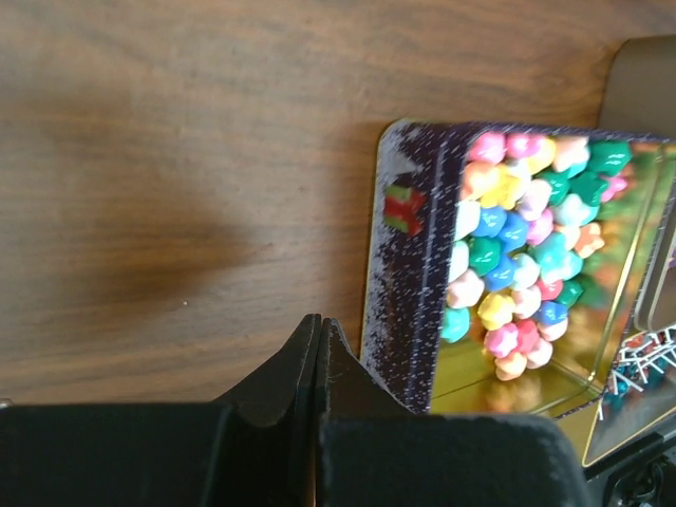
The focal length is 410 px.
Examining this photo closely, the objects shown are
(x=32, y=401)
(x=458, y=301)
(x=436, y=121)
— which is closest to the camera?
(x=32, y=401)

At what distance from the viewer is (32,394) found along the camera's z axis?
15.3cm

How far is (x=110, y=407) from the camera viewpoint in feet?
0.11

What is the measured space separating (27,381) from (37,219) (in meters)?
0.06

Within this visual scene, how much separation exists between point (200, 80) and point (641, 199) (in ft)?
0.84

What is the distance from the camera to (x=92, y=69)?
13.1 centimetres

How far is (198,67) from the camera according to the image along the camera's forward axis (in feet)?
0.48

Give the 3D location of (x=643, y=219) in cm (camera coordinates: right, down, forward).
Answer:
(18.2, -2.3, 24.8)

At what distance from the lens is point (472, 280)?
0.743ft

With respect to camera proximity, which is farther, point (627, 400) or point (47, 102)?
point (627, 400)

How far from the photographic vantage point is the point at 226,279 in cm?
17.6

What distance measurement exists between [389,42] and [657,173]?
18.2 centimetres

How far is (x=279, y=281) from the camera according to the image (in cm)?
18.9

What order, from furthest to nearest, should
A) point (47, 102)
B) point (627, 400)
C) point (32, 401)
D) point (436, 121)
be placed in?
1. point (627, 400)
2. point (436, 121)
3. point (32, 401)
4. point (47, 102)

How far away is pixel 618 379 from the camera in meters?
0.38

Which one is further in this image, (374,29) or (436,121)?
(436,121)

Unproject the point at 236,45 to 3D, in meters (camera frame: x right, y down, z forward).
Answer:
(-0.040, -0.077, 0.149)

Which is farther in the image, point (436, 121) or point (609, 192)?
point (609, 192)

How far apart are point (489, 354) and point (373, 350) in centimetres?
10.8

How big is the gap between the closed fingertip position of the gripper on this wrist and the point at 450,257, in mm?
55

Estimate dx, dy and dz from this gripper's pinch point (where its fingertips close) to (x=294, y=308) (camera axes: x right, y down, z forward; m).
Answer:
(-0.016, 0.001, 0.049)

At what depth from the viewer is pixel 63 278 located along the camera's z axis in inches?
5.74

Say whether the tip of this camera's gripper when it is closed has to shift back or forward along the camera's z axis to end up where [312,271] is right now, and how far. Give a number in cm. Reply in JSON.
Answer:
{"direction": "forward", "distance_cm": 4.7}

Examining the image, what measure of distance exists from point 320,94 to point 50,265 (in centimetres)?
12.0

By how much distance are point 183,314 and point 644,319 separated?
0.28 m

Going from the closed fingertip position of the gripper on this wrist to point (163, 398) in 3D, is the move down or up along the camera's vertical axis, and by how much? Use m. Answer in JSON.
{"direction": "down", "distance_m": 0.038}

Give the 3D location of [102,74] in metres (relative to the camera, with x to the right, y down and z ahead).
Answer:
(-0.079, -0.059, 0.133)
